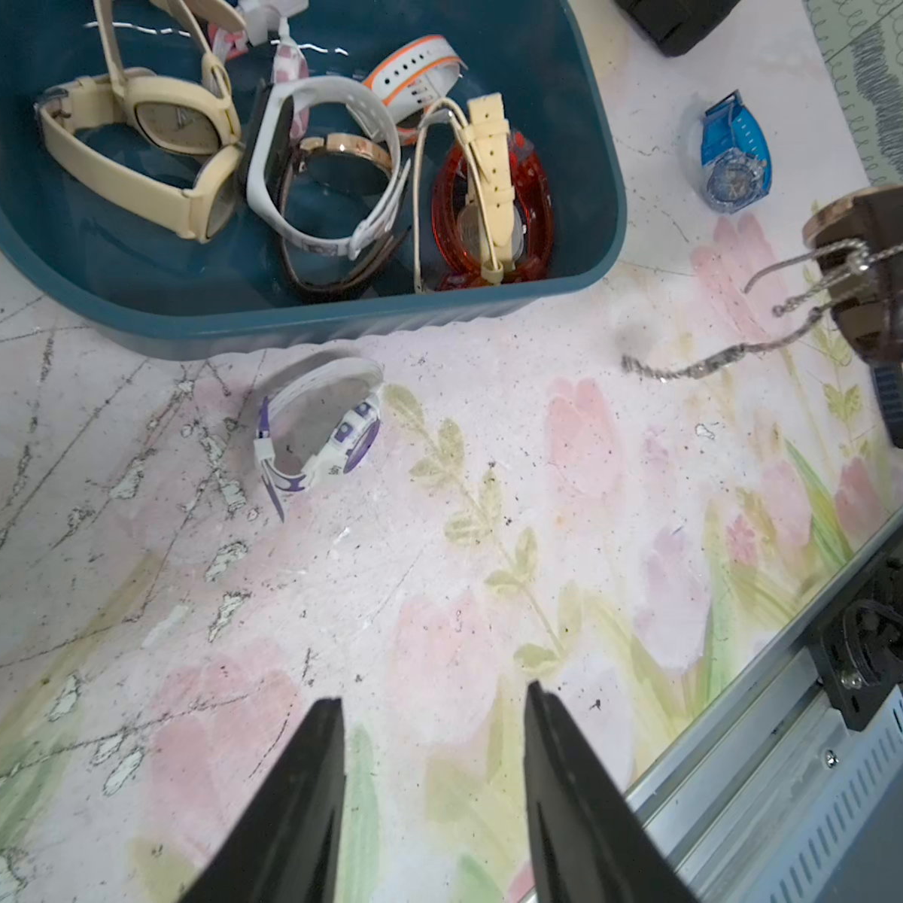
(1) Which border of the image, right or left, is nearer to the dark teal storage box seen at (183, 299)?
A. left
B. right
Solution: A.
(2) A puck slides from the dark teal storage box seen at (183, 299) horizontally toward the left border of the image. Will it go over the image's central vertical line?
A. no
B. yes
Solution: A.
